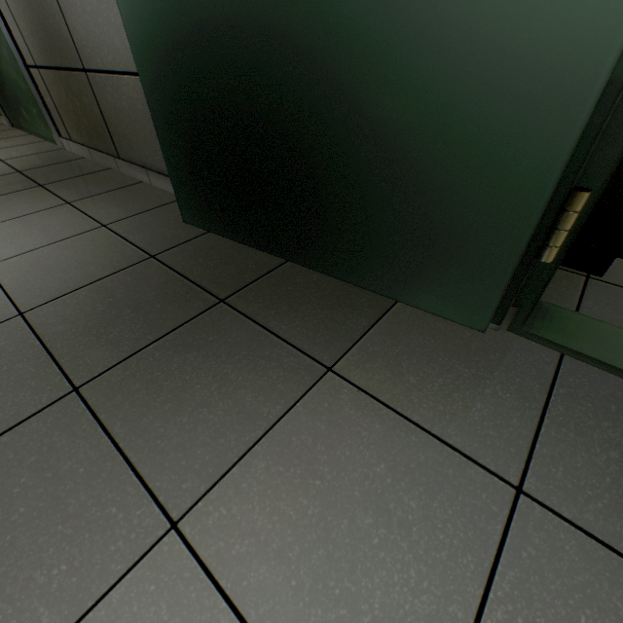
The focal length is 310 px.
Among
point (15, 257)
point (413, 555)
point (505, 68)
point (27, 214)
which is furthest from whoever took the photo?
point (27, 214)

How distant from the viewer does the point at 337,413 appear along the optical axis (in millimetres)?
793

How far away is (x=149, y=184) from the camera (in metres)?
2.12

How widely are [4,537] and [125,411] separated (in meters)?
0.29

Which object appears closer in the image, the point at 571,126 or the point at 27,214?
the point at 571,126

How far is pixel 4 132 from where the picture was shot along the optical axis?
351 cm

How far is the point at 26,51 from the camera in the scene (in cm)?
237

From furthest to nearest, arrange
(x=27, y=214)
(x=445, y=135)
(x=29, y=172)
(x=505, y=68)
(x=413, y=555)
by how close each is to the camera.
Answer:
(x=29, y=172), (x=27, y=214), (x=445, y=135), (x=505, y=68), (x=413, y=555)

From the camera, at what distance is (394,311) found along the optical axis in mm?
1083

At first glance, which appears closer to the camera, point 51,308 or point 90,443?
point 90,443

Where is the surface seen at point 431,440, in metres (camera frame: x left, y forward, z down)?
(-0.28, 0.73, 0.30)

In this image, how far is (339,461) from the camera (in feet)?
2.30

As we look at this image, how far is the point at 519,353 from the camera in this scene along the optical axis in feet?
3.05

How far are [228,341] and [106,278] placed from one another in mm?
674

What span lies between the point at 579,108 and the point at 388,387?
71cm

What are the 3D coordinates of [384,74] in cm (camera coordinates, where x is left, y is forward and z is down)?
(-17, 73, -56)

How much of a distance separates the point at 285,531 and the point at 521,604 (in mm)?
413

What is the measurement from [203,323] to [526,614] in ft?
3.31

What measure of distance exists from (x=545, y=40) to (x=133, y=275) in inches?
55.2

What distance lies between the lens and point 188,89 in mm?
1092

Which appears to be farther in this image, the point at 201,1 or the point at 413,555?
the point at 201,1

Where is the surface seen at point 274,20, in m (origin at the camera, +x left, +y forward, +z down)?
(0.10, 0.81, -0.75)

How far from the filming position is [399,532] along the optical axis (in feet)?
1.96
